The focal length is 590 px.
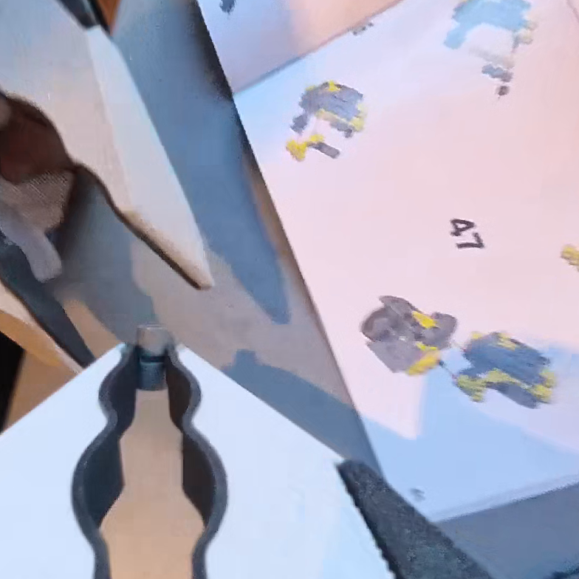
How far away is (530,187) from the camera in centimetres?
21.5

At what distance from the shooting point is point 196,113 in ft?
0.886

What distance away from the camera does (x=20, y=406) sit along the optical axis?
0.230m

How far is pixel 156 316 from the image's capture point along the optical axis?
233 millimetres

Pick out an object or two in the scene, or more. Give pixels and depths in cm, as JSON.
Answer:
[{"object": "small grey pin", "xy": [151, 354], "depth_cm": 13.9}]

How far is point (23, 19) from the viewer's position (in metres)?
0.147

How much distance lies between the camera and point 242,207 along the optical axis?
244mm
